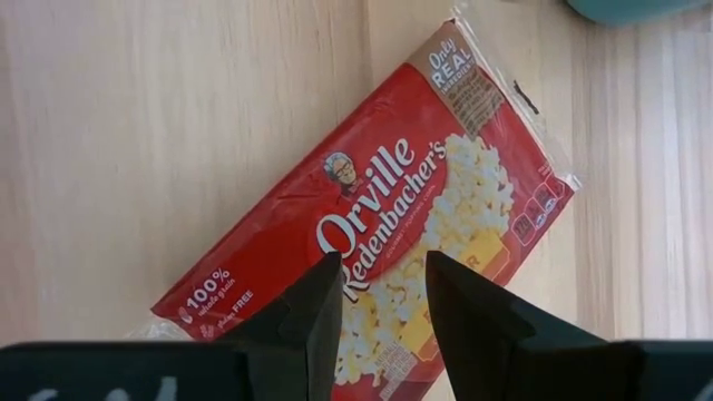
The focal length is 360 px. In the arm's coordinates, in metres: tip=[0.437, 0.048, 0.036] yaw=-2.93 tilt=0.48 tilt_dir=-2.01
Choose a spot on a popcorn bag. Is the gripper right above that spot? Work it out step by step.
Popcorn bag: at (384, 217)
Spot straight below the gripper: (363, 253)
Offset right in the picture ~ 0.008 m
Offset up in the picture ~ 0.013 m
Picture right, in the arm's axes = (cos(yaw), sin(yaw)) = (cos(-2.93), sin(-2.93)) = (-0.978, -0.210)
Picture up, in the arm's axes = (-sin(yaw), cos(yaw)) = (0.210, -0.978)
Move = offset right * picture right + offset up * picture up = 0.008 * (-0.978, -0.210) + 0.013 * (0.210, -0.978) = (-0.005, -0.014) m
Target = tip + move = (0.437, 0.048) + (-0.005, -0.014) = (0.432, 0.034) m
Distance to move = sqrt((-0.005)**2 + (-0.014)**2) = 0.015 m
Lined up (within 0.02 m)? 0.015 < 0.02, so yes
